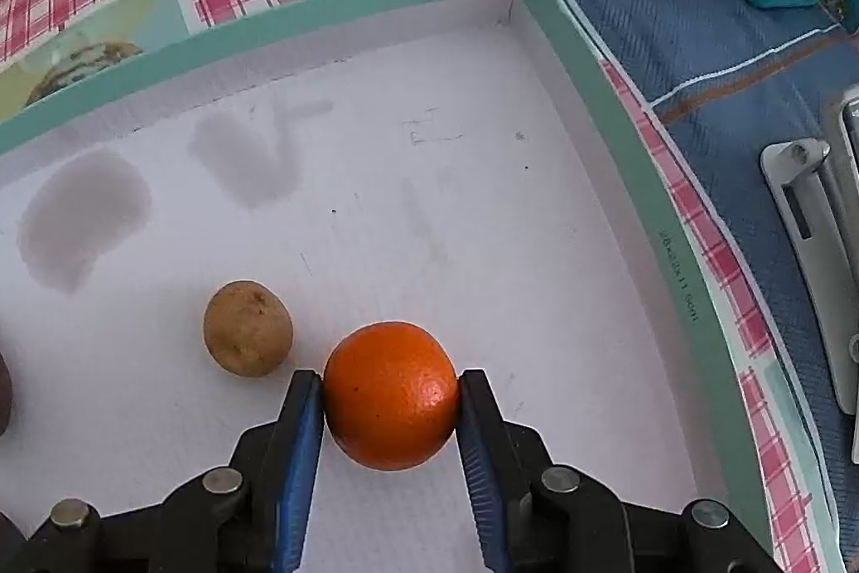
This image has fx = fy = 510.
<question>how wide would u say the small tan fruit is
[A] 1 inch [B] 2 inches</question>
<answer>[A] 1 inch</answer>
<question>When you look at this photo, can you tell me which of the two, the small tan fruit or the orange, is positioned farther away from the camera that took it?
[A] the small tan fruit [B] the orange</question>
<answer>[A] the small tan fruit</answer>
